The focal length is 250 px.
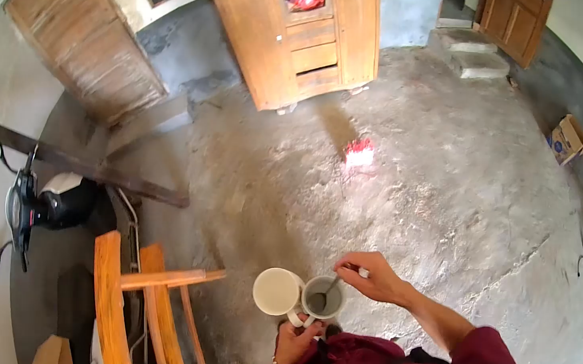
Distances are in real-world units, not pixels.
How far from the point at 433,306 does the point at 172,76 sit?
2.319 metres

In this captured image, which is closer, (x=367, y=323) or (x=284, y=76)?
(x=367, y=323)

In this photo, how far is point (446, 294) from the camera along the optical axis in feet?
3.612

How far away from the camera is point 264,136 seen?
1919 mm

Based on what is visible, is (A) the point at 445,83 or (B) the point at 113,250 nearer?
(B) the point at 113,250

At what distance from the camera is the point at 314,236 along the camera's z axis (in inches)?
55.25

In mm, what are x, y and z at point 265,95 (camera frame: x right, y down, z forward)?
(-192, -656, 1749)

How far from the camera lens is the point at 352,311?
3.839ft

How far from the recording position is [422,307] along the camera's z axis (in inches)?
12.08

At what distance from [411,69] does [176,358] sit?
276.5cm

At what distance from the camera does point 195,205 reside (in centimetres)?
167.9

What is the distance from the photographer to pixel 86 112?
182.2cm

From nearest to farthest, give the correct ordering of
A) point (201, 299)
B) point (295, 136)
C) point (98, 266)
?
point (98, 266) → point (201, 299) → point (295, 136)

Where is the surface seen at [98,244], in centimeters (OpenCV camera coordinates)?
(-74.2, 21.6, 69.5)

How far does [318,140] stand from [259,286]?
1.473m

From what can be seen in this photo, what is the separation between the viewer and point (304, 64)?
1596 millimetres

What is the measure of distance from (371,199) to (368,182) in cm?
13.0

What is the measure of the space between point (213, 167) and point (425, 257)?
163.2 cm

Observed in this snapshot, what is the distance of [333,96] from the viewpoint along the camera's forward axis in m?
1.970

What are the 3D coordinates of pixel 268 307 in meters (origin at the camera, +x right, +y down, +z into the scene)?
(-0.042, 0.227, 0.403)

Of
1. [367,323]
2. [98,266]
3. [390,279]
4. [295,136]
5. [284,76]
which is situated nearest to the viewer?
[390,279]

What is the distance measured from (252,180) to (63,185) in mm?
1252

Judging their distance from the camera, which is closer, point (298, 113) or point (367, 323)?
point (367, 323)
